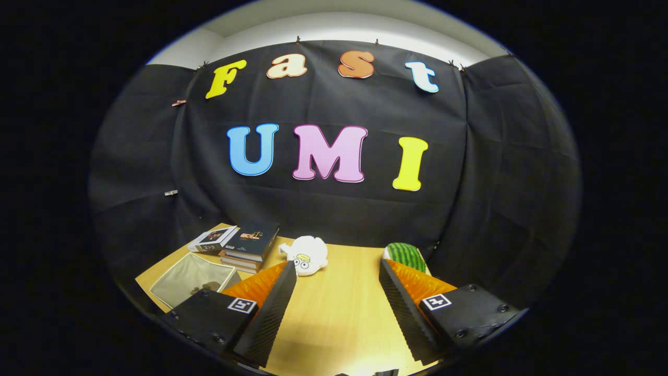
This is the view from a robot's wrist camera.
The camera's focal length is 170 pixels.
Check whether the surface at x=429, y=113 lies at a greater depth than the white plush toy at pixel x=308, y=256. Write 1 for yes and 0 for no.
1

Check whether the bare wooden table at pixel x=339, y=307 lies at a greater depth than the surface at x=478, y=165. Write 1 for yes and 0 for no.
0

What's the range from the camera to the surface at x=367, y=204 (cm)?
90.8 cm

Estimate the distance from the camera to the surface at x=226, y=149. (Unit: cm)
83.6 cm

Guess how far the surface at x=369, y=211 is from the lens. (Unit: cm)
91.9 cm

If I'm looking through this camera, how far away is the surface at x=208, y=106 (cm)?
74.0 cm

Now find how far the bare wooden table at pixel x=339, y=307 is from the surface at x=367, y=204. (Unit: cm)
61.4 cm

